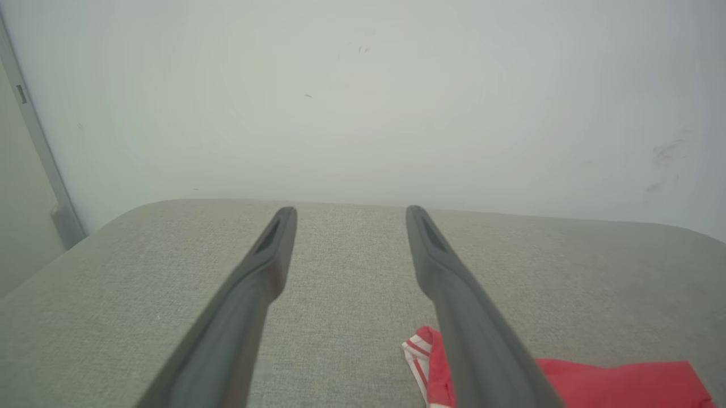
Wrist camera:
Operator: Is point <302, 115> nearer than 0.8 metres to the camera or not? (yes/no)
Robot: Yes
Operator: Is point <224, 58> nearer than 0.4 metres to the camera or not? (yes/no)
Robot: No
Operator: Is the jersey at <612, 385> nearer than 0.08 metres to the camera or not? (yes/no)
Robot: No
Operator: Is point <252, 296> nearer than 0.03 metres to the camera or not? (yes/no)
Robot: No
